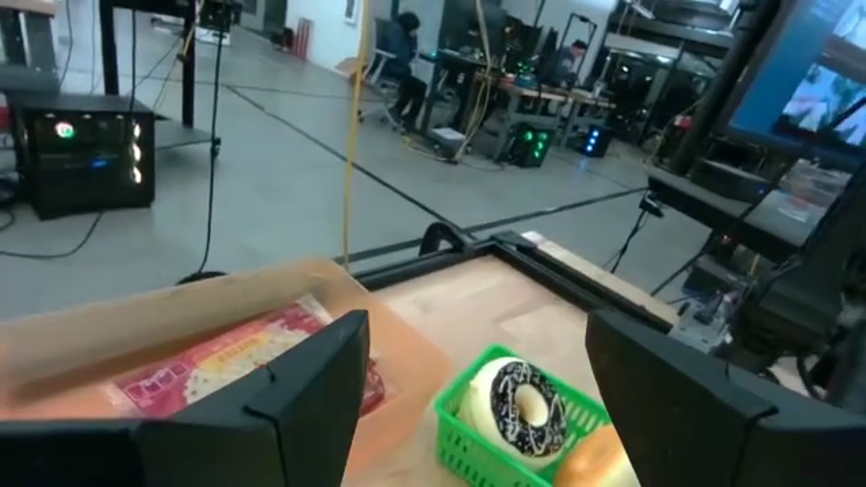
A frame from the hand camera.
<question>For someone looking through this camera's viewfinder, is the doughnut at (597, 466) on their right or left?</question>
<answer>Right.</answer>
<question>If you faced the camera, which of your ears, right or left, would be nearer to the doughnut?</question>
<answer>Left.</answer>
